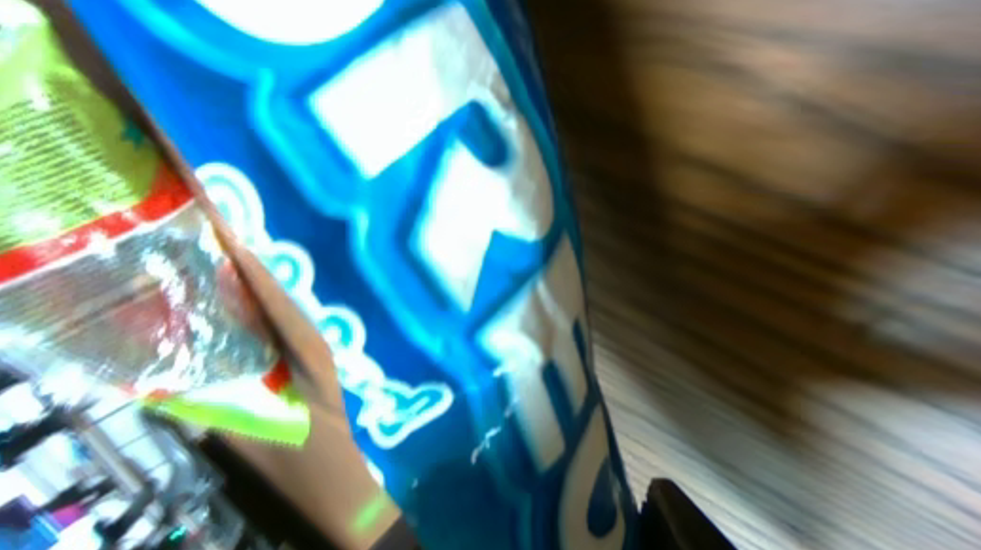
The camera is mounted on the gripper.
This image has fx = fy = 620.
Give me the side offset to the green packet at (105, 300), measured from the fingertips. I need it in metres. Left: 0.152 metres.
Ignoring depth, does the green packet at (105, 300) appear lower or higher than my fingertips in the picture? Higher.
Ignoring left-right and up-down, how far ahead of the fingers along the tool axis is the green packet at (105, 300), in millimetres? 112 millimetres.
